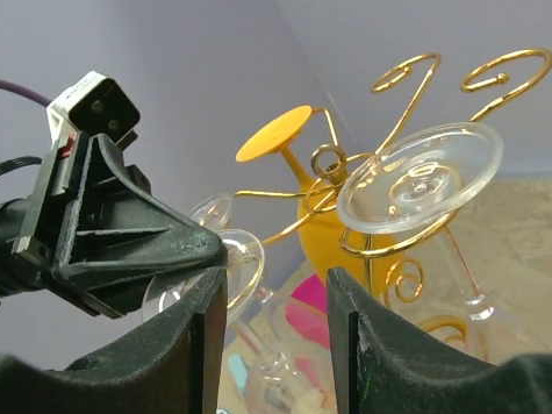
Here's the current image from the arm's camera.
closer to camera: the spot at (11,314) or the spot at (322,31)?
Going with the spot at (11,314).

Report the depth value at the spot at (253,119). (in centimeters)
Estimated at 85.8 centimetres.

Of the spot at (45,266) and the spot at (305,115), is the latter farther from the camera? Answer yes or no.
Yes

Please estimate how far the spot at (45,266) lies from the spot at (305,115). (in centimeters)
Looks like 21.8 centimetres.

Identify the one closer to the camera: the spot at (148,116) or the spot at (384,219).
That would be the spot at (384,219).

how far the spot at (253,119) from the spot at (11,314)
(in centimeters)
Around 51.3 centimetres, point to point.

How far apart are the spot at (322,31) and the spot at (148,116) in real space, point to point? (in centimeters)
About 34.6 centimetres.

